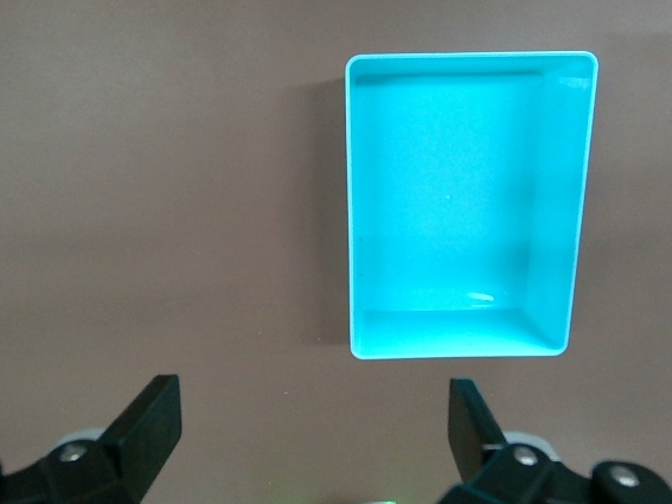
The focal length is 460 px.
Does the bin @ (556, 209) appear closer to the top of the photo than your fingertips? Yes.
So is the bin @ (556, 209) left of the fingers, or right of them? Right for the bin @ (556, 209).
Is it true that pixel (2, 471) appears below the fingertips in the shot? Yes.
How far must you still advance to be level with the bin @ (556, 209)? I'd say 33.7 centimetres.
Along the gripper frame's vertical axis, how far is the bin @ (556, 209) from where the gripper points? Shift 3.4 centimetres up.
